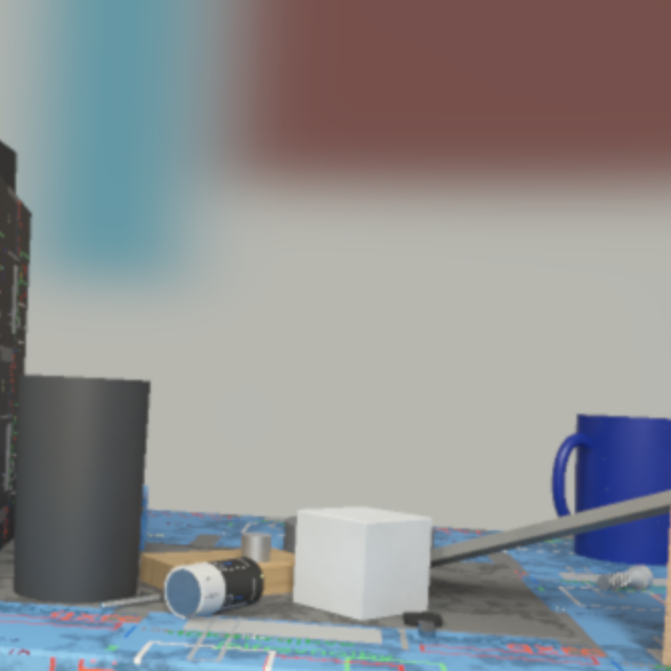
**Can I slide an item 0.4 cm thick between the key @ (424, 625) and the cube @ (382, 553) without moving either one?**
yes

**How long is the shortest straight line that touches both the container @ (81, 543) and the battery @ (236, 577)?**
3.7 cm

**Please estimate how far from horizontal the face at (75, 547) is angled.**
89°

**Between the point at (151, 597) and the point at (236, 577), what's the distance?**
5.0 cm

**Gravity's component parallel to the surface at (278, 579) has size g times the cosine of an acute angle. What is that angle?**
0°

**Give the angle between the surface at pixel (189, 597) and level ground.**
90°

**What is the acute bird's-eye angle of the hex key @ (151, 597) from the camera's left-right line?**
51°

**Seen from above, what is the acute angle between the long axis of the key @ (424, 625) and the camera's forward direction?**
1°

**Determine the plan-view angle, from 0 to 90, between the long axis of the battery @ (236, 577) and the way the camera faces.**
33°

